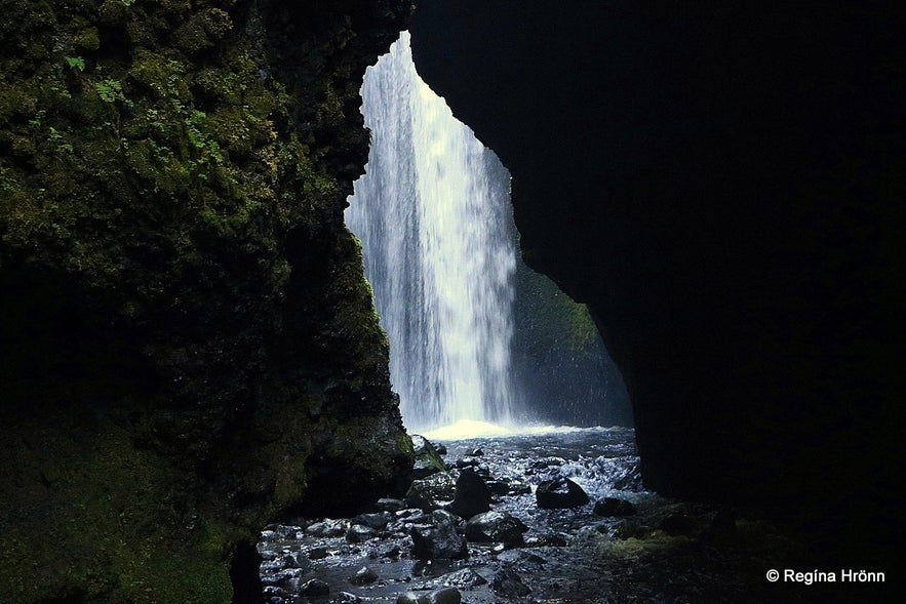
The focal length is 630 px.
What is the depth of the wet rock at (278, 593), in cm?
617.6
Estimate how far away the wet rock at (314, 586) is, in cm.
619.9
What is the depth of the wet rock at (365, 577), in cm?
671.5
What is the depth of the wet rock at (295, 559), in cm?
751.4
